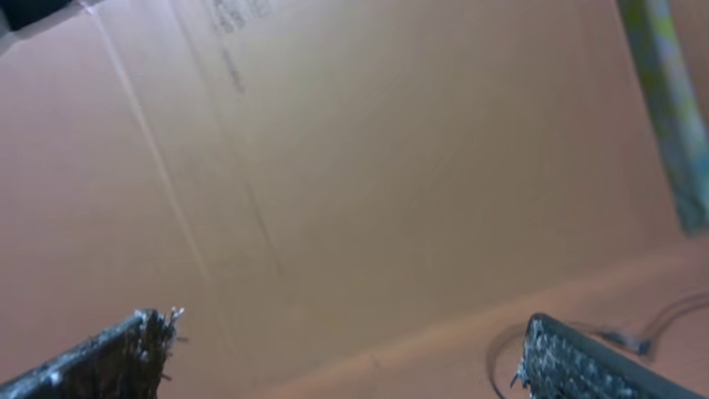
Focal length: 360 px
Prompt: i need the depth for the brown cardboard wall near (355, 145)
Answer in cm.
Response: 62

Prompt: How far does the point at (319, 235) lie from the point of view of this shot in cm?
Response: 64

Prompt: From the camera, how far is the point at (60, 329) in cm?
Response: 68

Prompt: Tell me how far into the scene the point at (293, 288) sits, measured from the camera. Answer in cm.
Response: 65

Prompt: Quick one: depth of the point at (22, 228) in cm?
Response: 67

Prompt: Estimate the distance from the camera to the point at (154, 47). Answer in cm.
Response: 63

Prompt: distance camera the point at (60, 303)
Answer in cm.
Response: 67

